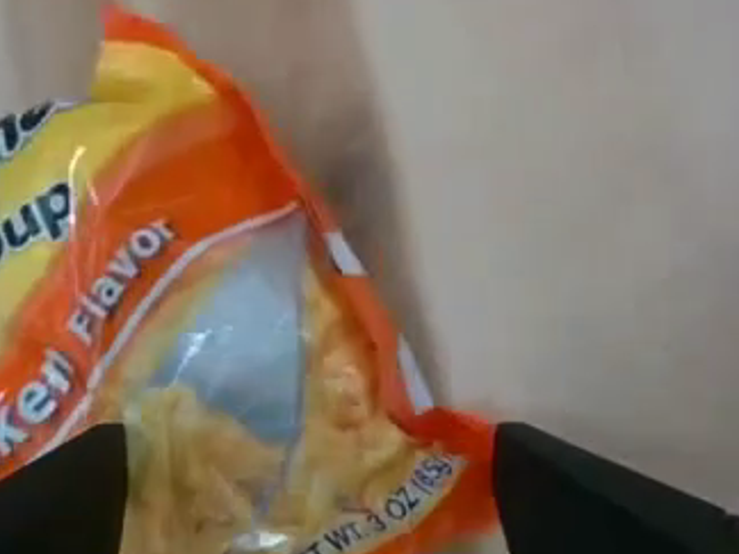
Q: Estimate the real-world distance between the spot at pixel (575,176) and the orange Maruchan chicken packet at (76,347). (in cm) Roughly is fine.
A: Roughly 9 cm.
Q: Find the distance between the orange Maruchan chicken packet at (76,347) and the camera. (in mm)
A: It's 115 mm away.
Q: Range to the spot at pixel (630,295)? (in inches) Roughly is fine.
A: Its depth is about 5 in.
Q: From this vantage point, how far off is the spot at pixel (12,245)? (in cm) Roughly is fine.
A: The spot at pixel (12,245) sits about 12 cm away.
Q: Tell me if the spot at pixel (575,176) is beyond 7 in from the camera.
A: no
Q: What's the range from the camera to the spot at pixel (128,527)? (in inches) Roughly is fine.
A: It's 4 in away.
